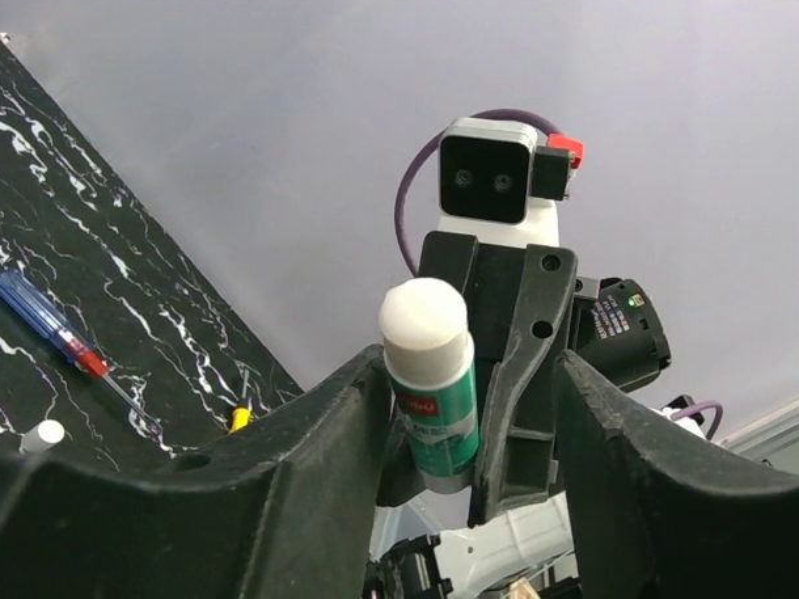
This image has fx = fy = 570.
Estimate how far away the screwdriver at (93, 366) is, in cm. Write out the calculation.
Actual size ≈ 19.8 cm
Endpoints: (0, 273), (160, 433)
Size in pixels = √((160 - 0)² + (433 - 273)²) = 226 px
Distance = focal length · actual size / size in pixels = 570 · 19.8 / 226 = 49.9 cm
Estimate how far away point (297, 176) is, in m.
0.740
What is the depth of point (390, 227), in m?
0.758
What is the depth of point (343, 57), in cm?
68.9
